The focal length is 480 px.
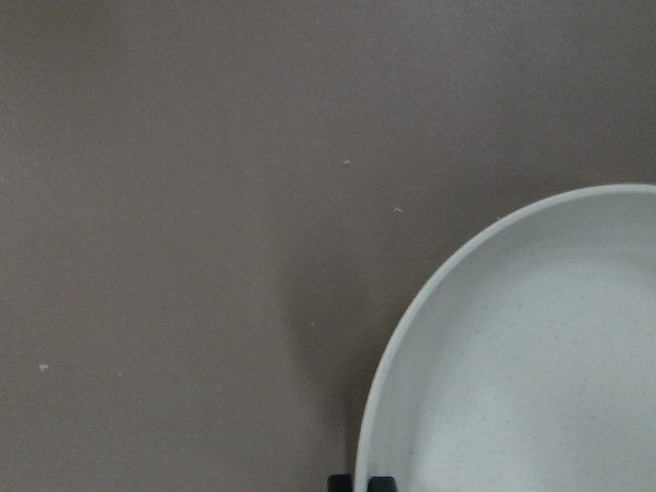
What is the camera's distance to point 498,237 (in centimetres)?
16.5

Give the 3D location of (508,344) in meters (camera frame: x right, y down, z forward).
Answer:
(0.064, 0.034, 0.170)

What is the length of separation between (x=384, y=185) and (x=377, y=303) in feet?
0.142

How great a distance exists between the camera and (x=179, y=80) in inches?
6.63

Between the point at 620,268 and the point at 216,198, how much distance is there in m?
0.148

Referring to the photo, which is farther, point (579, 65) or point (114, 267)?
point (579, 65)

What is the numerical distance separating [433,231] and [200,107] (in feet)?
0.311

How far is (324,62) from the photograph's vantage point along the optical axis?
175mm

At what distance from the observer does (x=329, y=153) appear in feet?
0.568

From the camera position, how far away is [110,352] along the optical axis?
0.159 meters

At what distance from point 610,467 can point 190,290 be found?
161mm

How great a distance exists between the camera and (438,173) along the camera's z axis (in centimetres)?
17.8

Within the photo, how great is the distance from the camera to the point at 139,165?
165 mm

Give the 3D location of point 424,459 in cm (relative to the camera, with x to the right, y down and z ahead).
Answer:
(3.3, 7.2, 16.3)

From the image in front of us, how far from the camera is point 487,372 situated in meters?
0.169

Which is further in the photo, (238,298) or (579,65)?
(579,65)

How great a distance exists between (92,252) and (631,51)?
0.220 metres

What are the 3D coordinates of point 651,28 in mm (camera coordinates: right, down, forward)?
(132, -90, 193)

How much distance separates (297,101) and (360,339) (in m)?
0.089

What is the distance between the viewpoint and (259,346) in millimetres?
165
